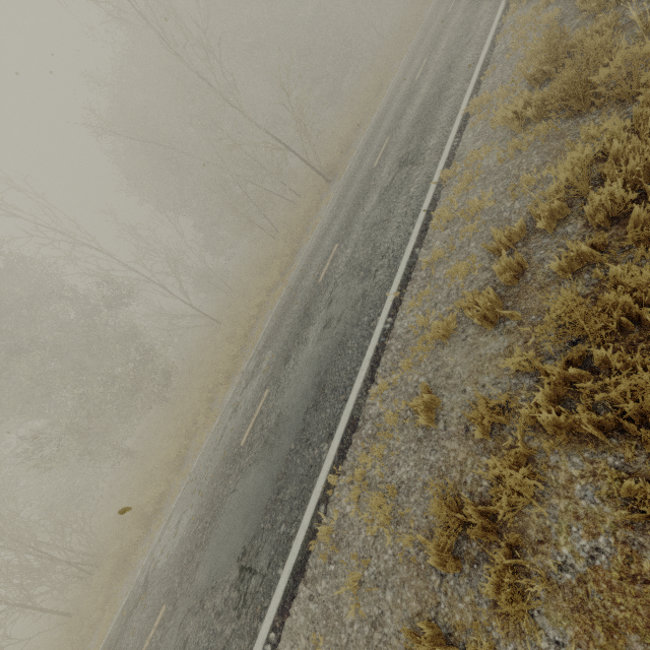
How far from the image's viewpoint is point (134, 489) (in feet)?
51.8

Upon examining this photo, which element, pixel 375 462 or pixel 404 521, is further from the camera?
pixel 375 462

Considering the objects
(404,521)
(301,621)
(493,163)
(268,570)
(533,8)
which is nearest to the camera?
(404,521)

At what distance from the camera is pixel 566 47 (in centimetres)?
569

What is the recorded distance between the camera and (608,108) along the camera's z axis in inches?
180

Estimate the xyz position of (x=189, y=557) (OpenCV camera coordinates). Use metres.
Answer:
(-3.01, 5.16, 7.23)

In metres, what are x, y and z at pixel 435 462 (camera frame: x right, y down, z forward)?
(1.32, 1.65, 3.89)

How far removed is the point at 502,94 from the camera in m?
7.05

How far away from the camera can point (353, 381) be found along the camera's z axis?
583 centimetres

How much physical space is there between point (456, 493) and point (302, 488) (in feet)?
9.10

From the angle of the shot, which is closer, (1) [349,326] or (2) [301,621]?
(2) [301,621]

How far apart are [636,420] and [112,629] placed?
13.1 meters

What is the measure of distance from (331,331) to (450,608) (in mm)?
5184

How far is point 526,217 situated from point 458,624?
493 centimetres

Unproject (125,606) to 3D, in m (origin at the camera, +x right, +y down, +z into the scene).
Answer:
(-5.59, 7.89, 9.10)

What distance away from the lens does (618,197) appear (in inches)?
139

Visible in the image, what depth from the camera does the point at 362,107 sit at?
21.2m

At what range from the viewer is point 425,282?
19.4 ft

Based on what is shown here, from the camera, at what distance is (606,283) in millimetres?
3385

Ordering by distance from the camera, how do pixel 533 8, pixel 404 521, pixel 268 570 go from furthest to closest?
pixel 533 8, pixel 268 570, pixel 404 521

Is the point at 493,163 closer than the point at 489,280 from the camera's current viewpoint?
No
